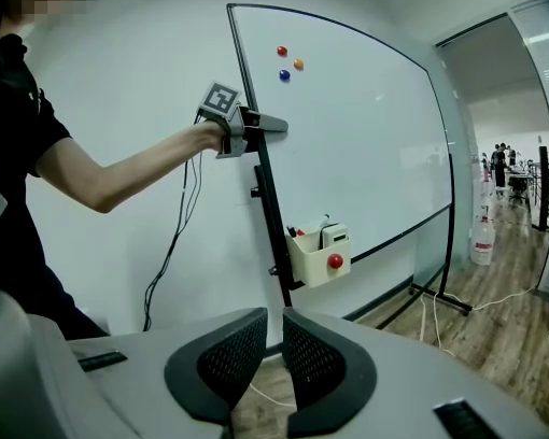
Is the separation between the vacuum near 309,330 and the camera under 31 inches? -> can't see any vacuum
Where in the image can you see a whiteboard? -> 362,145
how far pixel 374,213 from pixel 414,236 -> 41.3 inches
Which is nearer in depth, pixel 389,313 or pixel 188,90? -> pixel 188,90
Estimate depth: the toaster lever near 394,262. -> toaster lever not found
